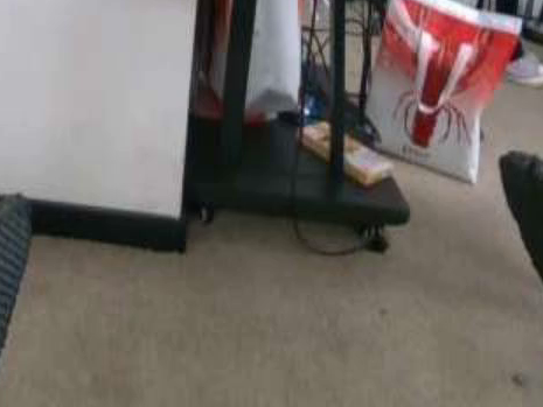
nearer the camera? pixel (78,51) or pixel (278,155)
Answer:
pixel (78,51)
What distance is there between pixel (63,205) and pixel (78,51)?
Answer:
200 millimetres
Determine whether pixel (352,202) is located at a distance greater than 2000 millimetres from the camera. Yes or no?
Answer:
no
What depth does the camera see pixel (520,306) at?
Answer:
1051 millimetres
